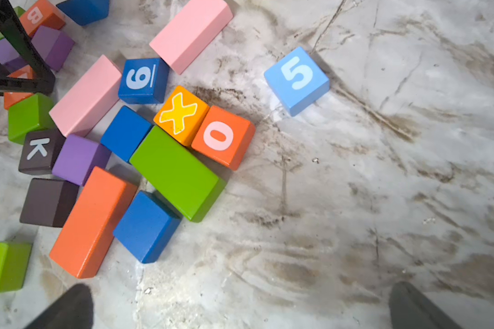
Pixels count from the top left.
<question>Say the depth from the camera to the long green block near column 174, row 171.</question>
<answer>Approximately 18.9 cm</answer>
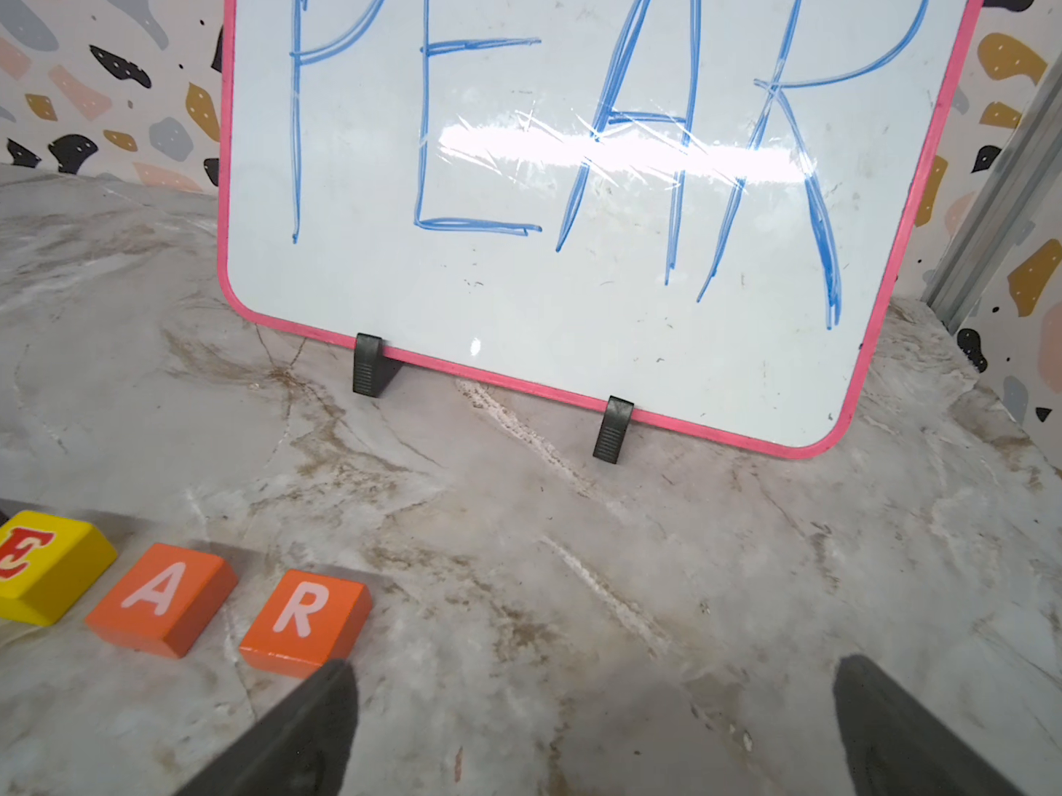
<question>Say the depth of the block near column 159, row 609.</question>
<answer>Approximately 17.0 cm</answer>
